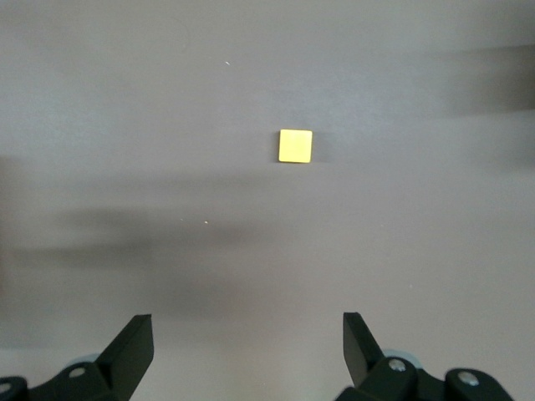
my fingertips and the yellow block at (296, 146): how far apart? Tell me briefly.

375 mm in a straight line.

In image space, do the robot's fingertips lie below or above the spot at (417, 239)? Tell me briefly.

The robot's fingertips appear below the spot at (417, 239) in the photo.

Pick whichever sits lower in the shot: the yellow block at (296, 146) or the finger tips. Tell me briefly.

In the shot, the finger tips appear lower than the yellow block at (296, 146).

